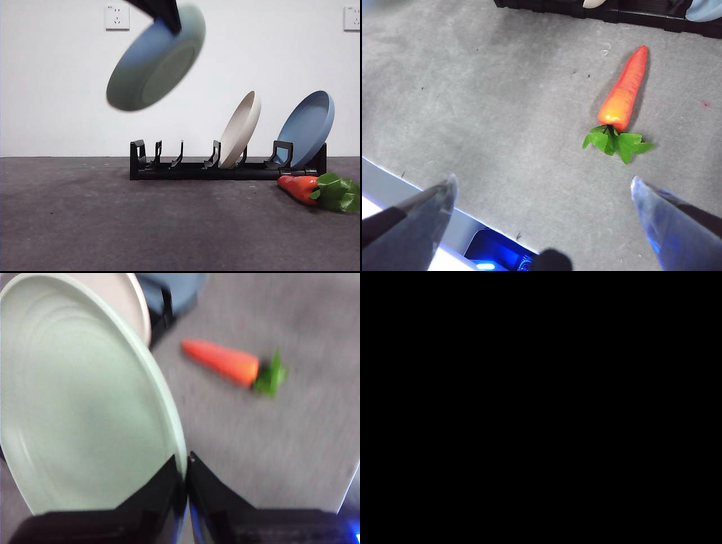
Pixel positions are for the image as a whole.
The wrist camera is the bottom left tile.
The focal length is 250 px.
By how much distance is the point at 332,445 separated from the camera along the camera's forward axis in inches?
13.89

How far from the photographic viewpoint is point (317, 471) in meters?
0.34

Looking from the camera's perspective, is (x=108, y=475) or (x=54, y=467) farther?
(x=54, y=467)

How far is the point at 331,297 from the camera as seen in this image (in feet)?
1.48

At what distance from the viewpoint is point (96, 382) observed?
15.3 cm

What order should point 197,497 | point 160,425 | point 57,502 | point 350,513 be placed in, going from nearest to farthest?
point 197,497 → point 160,425 → point 57,502 → point 350,513

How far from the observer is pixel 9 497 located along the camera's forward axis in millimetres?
371

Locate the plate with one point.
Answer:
(79, 403)

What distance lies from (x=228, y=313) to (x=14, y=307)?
0.37 meters

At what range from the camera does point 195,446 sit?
37.0 centimetres

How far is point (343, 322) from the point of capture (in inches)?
16.84

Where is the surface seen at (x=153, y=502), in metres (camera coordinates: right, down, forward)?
(-0.010, 0.030, 0.083)

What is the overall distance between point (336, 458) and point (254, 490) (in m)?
0.12

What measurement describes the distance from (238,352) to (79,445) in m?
0.32

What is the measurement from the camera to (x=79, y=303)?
0.455ft

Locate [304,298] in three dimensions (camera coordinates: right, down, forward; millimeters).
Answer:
(213, -195, 456)

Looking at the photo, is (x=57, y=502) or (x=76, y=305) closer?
(x=76, y=305)

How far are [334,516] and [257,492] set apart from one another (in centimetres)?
30.2
